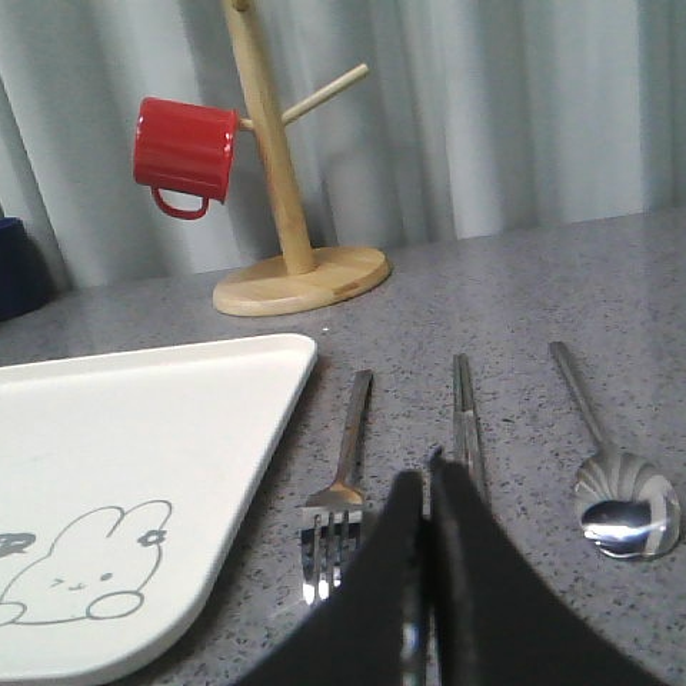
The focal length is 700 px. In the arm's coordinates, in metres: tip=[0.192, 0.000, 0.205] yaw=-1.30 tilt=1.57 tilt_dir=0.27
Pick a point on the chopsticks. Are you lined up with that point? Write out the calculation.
Chopsticks: at (462, 408)
Going straight down, the gripper lands: below the image
Offset right in the image: about 0.003 m
Offset up in the image: about 0.222 m
Image right, in the arm's axes = (cos(yaw), sin(yaw)) = (cos(-1.30), sin(-1.30)) = (0.267, -0.964)
Image up, in the arm's axes = (-sin(yaw), cos(yaw)) = (0.964, 0.267)
Move = offset right * image right + offset up * image up = 0.003 * (0.267, -0.964) + 0.222 * (0.964, 0.267) = (0.215, 0.056) m
Goal = tip + move = (0.192, 0.000) + (0.215, 0.056) = (0.407, 0.056) m
Length of the move = sqrt(0.215^2 + 0.056^2) = 0.222 m
Lined up (within 0.02 m)? 0.222 >= 0.02, so no
